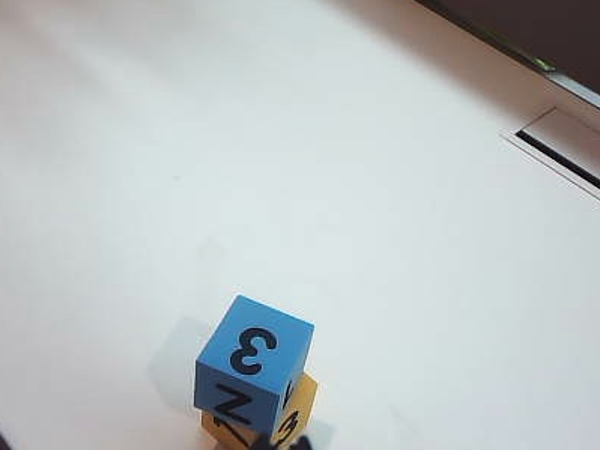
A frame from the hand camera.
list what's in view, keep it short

blue block, yellow-orange block, white surface, slotted cutout, dark gripper tips

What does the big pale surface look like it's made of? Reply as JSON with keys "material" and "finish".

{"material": "painted or laminated board", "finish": "smooth white"}

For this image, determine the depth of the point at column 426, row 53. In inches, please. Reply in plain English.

Its depth is about 32.5 inches.

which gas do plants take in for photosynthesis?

carbon dioxide

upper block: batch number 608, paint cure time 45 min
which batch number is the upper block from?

The upper block is from batch number 608.

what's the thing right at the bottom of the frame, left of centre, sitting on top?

It's a blue block with black characters on its faces.

